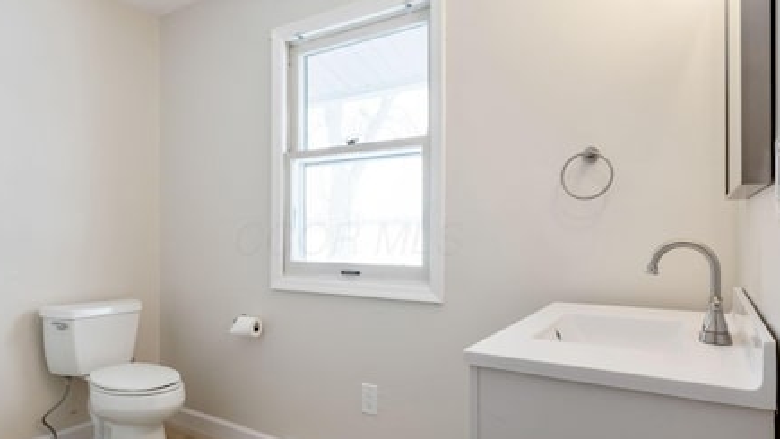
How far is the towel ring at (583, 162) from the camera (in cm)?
161.0
